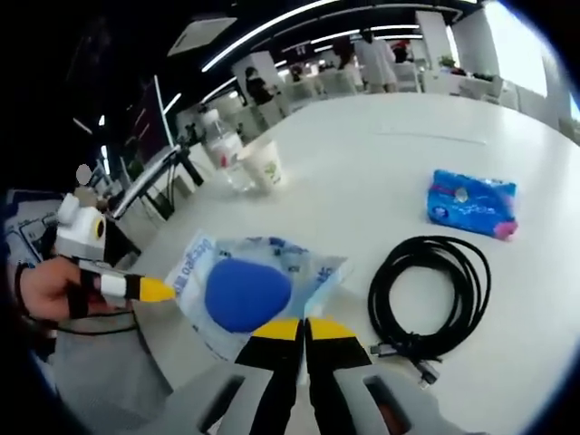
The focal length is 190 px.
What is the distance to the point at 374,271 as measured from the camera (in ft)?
0.55

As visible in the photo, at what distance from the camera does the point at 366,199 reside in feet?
0.78

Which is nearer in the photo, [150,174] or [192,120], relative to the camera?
[150,174]

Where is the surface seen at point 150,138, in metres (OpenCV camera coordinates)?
(-0.473, -0.284, 0.430)

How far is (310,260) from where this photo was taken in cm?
16.5

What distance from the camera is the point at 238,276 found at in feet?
0.60

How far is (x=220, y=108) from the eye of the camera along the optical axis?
3433 mm

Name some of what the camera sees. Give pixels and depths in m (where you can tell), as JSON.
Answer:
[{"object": "blue tissue pack", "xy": [473, 204]}, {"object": "bag", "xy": [245, 290], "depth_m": 0.169}, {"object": "coiled black cable", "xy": [430, 290]}]

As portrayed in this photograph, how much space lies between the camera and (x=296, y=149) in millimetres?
444

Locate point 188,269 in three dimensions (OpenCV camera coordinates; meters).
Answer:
(-0.137, 0.053, 0.206)

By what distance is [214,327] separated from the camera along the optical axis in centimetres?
15.5

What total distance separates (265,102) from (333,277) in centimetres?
355.7

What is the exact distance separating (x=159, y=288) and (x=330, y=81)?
268.1 centimetres

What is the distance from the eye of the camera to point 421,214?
0.19 m

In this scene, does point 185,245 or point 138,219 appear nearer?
point 185,245

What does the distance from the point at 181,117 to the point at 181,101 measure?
435 millimetres

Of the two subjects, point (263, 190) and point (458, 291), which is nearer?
point (458, 291)

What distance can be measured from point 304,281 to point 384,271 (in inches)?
2.76
